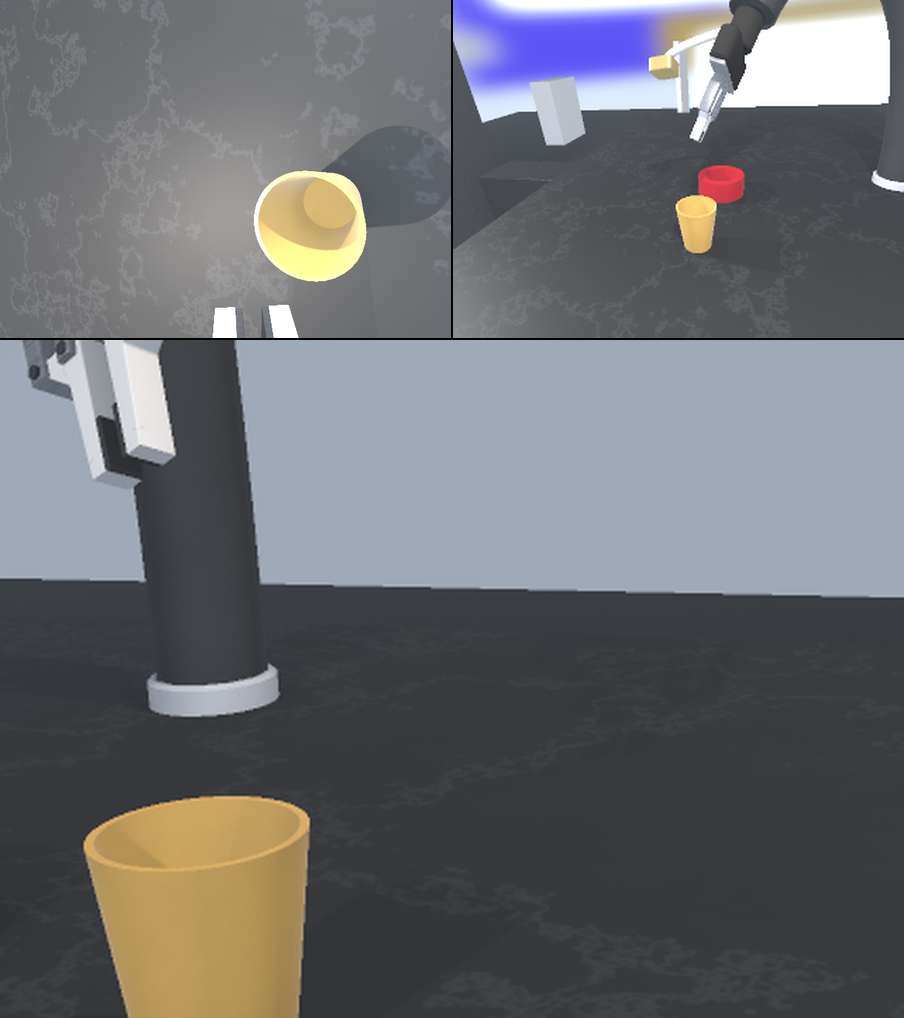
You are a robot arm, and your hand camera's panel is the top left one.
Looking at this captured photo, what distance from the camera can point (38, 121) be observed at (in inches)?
17.93

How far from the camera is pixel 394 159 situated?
0.264m

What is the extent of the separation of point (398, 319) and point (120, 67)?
364 millimetres

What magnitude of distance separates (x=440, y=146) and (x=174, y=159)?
239 millimetres

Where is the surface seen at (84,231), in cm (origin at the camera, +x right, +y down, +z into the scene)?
(-18.0, 7.9, 43.6)

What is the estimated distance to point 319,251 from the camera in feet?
0.824

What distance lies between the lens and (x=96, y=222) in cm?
42.3

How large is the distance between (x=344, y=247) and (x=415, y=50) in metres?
0.154

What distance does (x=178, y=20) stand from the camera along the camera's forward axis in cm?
34.0

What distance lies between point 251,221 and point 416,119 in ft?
0.535

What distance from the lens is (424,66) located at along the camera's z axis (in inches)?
9.78

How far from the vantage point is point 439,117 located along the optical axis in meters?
0.248

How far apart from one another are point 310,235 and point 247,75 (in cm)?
15.3

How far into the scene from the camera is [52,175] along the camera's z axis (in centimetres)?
45.3

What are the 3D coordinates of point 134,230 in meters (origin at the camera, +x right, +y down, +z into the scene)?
(-0.105, 0.071, 0.396)

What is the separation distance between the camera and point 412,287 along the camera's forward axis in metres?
0.268

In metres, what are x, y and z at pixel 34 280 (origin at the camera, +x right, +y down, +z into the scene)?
(-0.276, 0.160, 0.495)
